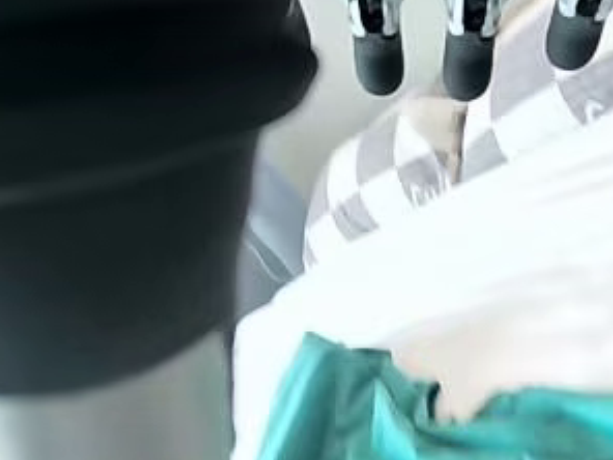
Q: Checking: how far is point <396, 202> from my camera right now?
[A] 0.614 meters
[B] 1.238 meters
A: B
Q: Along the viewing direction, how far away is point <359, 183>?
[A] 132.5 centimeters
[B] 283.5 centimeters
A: A
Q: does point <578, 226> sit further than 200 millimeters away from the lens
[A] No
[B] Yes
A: B
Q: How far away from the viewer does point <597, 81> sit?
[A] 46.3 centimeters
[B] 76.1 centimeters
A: B
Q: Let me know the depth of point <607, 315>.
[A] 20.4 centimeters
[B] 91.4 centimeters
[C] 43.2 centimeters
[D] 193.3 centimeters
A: C
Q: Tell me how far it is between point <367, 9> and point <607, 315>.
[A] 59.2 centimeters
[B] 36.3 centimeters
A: B
